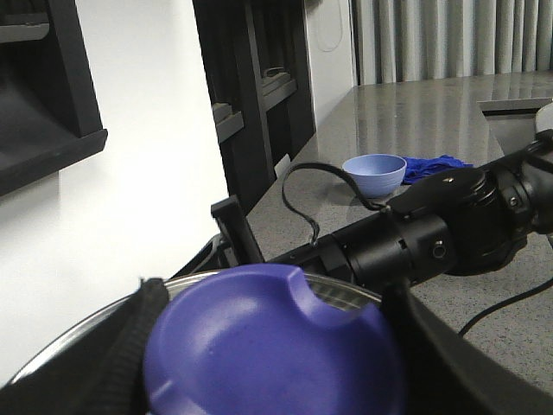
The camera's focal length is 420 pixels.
- Distance between the glossy violet-blue lid knob at pixel (x=273, y=345) and the spot at pixel (x=67, y=108) please
Measure in centimeters.
- I'd say 39.3 centimetres.
- For this image, is the glossy violet-blue lid knob at pixel (x=273, y=345) less than 5 centimetres away from the camera? (yes/no)
- no
- What's the z-distance of the spot at pixel (x=316, y=176) from the camera? Measure in centimeters.
- The spot at pixel (x=316, y=176) sits about 113.8 centimetres away.
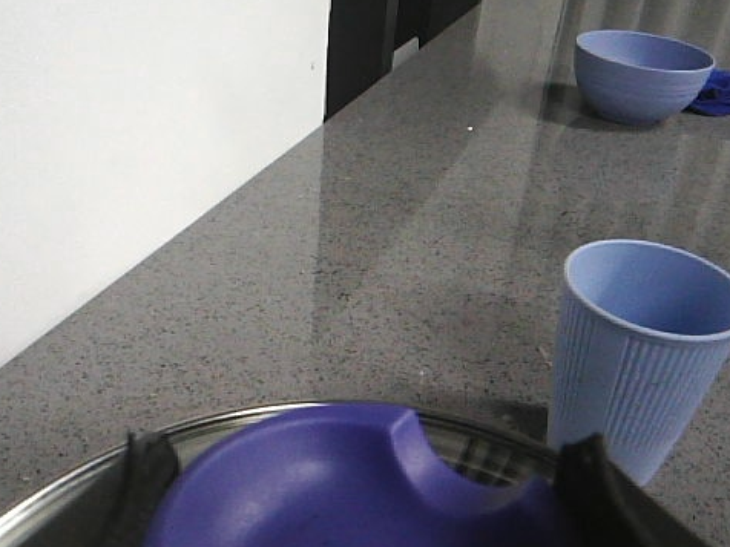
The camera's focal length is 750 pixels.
- Distance between the blue bowl at pixel (x=641, y=75) and the ribbed light-blue cup at pixel (x=647, y=347) please
Measure in centimeters.
- I'd say 52.1 centimetres.
- For this image, is the ribbed light-blue cup at pixel (x=647, y=347) less than 75 centimetres away from the camera? (yes/no)
- yes
- What's the z-distance of the blue bowl at pixel (x=641, y=75) from the camera? Measure in centimeters.
- The blue bowl at pixel (x=641, y=75) sits about 75.2 centimetres away.
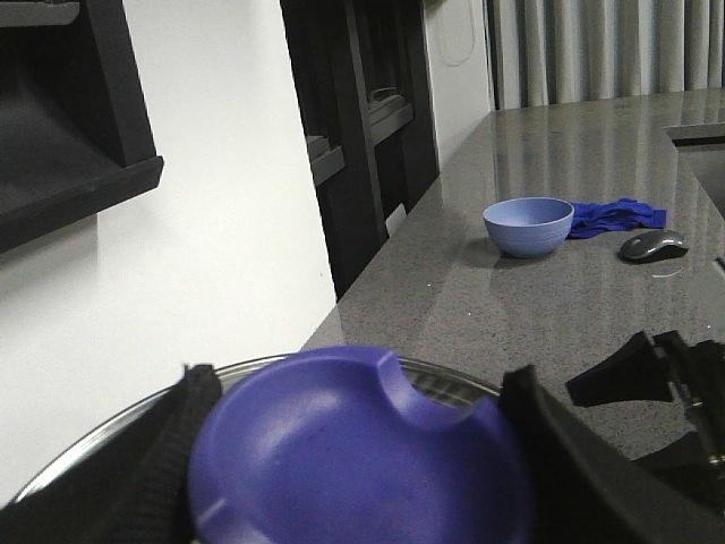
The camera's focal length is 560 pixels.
- Distance between the computer mouse at pixel (x=654, y=243) and the grey counter at pixel (x=544, y=307) please
Measure in centimeters.
- I'd say 22.1 centimetres.
- For this image, is the grey counter at pixel (x=544, y=307) less than 100 centimetres away from the camera? (yes/no)
- yes
- What's the z-distance of the computer mouse at pixel (x=654, y=243) from the camera? Measure in centimeters.
- The computer mouse at pixel (x=654, y=243) sits about 84.4 centimetres away.
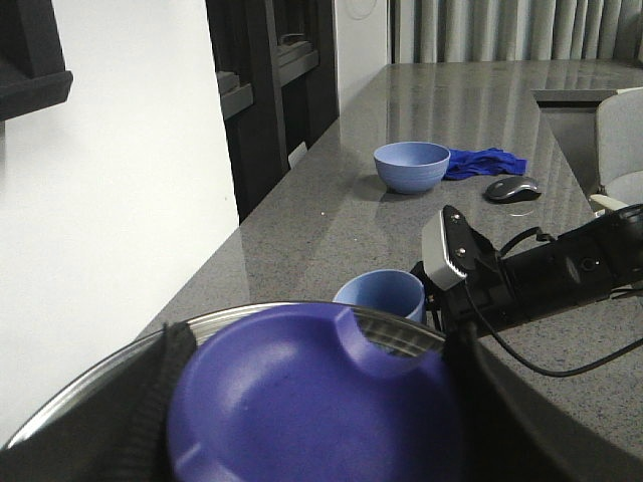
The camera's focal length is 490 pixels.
- Distance between the blue-purple lid knob at pixel (x=302, y=393) and the light blue cup at pixel (x=377, y=295) please
Measure in centimeters.
- I'd say 39.8 centimetres.
- For this image, is the computer mouse at pixel (x=511, y=187) less than 60 centimetres away from the camera? (yes/no)
- no
- What's the z-distance of the blue cloth at pixel (x=487, y=162) from the camera? Measure in centimeters.
- The blue cloth at pixel (x=487, y=162) sits about 101.0 centimetres away.
